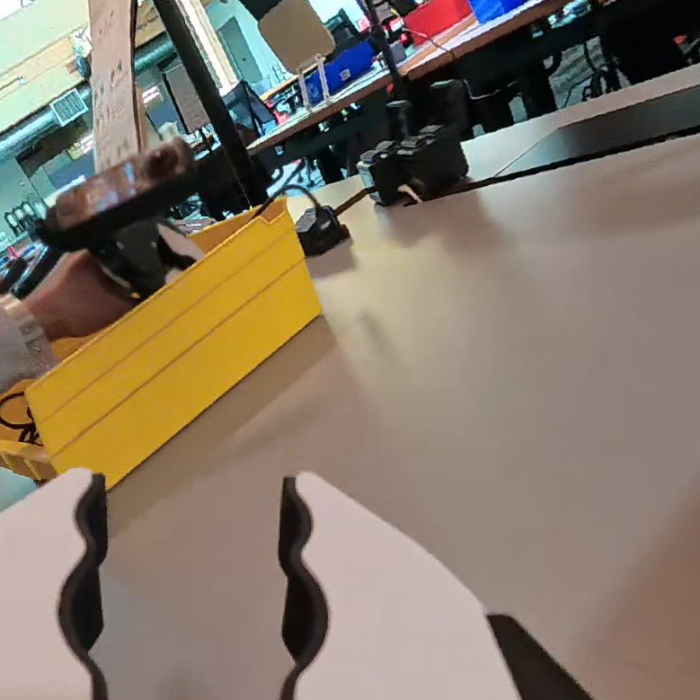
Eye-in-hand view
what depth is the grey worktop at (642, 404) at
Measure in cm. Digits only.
34.1
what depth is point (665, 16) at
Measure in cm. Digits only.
216.0
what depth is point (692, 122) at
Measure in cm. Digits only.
66.3
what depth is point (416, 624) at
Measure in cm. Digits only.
9.1
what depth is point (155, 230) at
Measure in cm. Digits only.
62.9
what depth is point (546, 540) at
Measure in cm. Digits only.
28.3
